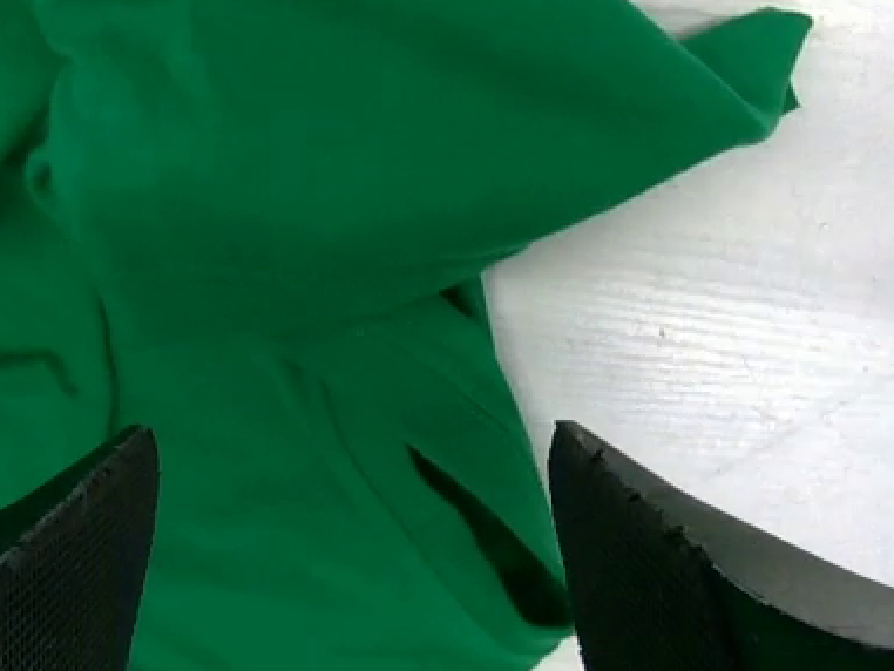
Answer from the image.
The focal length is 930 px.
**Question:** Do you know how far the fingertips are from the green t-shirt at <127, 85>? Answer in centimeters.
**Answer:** 8.6

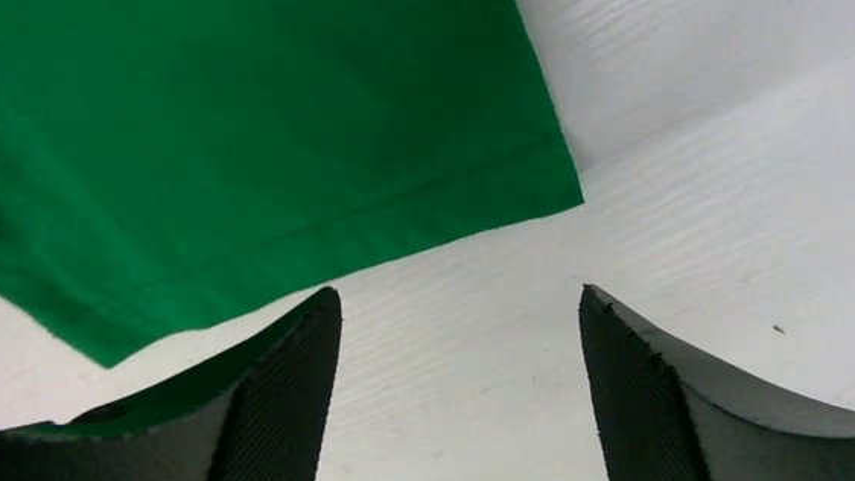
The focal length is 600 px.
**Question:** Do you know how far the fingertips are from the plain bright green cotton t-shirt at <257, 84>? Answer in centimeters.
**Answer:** 7.3

